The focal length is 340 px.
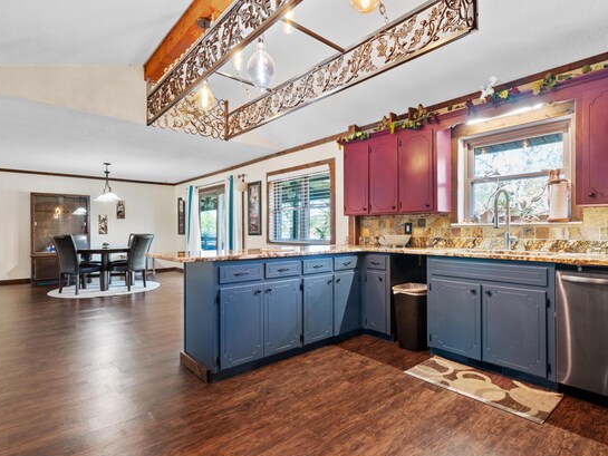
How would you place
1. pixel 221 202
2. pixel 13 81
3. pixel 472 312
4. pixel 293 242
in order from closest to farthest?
pixel 472 312
pixel 13 81
pixel 293 242
pixel 221 202

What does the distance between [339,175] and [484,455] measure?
3444mm

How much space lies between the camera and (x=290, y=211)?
5.44m

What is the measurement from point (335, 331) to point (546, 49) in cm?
297

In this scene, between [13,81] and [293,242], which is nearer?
[13,81]

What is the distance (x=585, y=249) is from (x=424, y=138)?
5.31ft

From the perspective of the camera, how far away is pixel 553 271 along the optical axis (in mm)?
2294

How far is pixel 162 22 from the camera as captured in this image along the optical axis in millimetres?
2975

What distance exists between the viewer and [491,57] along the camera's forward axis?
2.83m

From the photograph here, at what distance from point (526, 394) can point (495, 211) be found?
149 cm

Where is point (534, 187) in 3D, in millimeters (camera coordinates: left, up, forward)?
(-2066, 359, 3016)

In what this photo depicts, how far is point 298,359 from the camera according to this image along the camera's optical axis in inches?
115

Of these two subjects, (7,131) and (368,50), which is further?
(7,131)

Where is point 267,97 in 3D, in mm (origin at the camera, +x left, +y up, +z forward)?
(349, 1247, 3231)

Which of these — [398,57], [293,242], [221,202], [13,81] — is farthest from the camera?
[221,202]

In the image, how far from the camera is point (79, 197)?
784 cm

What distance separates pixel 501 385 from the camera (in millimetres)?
2407

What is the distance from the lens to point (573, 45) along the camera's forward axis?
2.55 m

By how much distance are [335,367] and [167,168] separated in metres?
5.76

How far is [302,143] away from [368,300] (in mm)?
2622

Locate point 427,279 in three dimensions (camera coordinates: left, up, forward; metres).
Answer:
(-1.10, -0.46, 3.00)

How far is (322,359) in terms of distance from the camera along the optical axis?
9.57 feet

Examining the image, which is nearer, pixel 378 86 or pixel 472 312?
pixel 472 312
